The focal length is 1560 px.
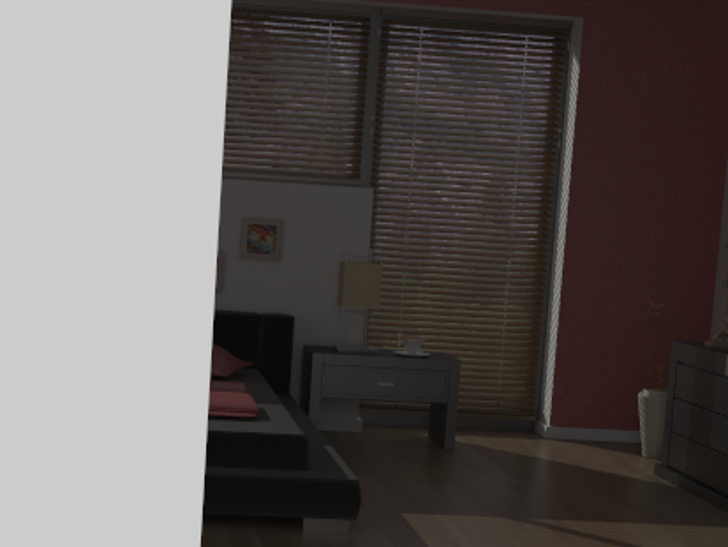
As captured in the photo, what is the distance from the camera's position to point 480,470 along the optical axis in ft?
22.4

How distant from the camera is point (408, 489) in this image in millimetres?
6204

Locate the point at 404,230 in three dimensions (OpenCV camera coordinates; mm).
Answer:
(203, -216, 7987)

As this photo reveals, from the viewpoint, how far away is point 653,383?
7.55m

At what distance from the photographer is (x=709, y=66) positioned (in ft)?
26.3

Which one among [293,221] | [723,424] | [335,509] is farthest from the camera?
[293,221]

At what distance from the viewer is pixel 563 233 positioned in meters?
7.98

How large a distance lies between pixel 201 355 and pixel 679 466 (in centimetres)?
574

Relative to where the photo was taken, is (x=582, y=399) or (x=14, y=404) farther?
(x=582, y=399)

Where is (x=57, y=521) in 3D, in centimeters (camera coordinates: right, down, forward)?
(-26, 21, 129)

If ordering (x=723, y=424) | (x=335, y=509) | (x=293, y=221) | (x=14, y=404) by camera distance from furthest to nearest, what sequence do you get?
(x=293, y=221) → (x=723, y=424) → (x=335, y=509) → (x=14, y=404)

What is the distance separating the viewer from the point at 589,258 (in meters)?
7.97

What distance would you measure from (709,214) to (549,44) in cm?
118

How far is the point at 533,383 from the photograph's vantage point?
26.7 feet

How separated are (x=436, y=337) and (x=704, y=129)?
169cm

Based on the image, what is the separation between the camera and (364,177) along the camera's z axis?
799cm

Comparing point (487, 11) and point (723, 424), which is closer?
point (723, 424)

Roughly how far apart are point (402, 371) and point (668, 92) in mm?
2018

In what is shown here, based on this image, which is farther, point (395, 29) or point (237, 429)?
point (395, 29)

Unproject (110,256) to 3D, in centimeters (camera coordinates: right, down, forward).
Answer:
(-21, -1, 129)

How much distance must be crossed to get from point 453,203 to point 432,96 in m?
0.55

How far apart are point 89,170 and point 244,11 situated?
666 centimetres

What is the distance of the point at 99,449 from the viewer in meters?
1.30
